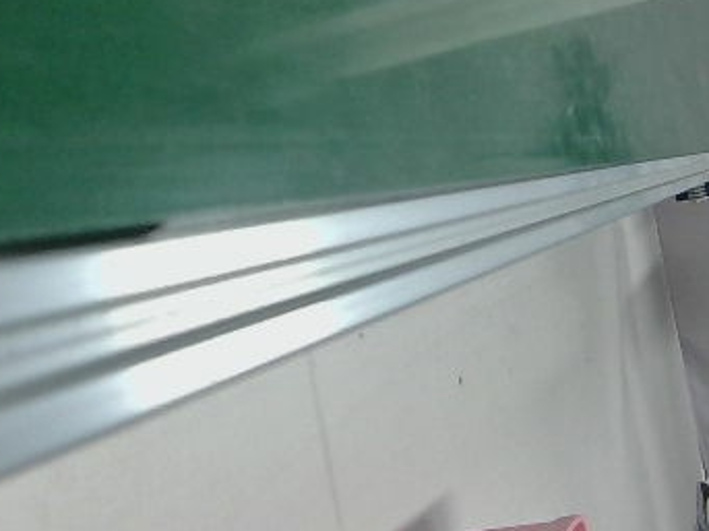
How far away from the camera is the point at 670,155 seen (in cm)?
49.2

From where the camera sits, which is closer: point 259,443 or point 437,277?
point 437,277

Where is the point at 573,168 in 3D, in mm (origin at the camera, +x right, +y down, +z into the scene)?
(66, -29, 285)

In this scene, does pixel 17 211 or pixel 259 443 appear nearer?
pixel 17 211

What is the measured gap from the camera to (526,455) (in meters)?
0.811

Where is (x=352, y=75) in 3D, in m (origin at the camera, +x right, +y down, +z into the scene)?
(0.000, -0.031, 0.156)

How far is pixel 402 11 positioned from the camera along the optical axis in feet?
0.585

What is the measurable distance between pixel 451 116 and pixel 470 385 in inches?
21.57

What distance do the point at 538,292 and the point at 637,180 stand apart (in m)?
0.531

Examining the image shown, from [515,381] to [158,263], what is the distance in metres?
0.733

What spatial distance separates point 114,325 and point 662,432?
1335mm

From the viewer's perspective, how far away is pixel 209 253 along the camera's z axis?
0.384 ft

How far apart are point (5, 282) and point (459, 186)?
120mm

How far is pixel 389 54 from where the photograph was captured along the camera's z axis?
17.0 centimetres

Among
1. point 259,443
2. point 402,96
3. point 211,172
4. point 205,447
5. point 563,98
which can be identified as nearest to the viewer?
point 211,172

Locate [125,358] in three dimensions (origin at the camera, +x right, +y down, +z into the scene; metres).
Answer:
(-0.024, 0.010, 0.103)

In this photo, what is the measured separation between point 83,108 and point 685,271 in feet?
5.121

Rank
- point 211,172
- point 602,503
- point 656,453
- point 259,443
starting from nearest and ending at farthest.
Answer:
point 211,172, point 259,443, point 602,503, point 656,453

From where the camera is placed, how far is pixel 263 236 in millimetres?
127

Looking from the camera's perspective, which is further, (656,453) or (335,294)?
(656,453)

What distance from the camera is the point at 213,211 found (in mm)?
118

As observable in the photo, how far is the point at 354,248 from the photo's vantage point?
0.492ft

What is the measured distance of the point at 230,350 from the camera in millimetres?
119
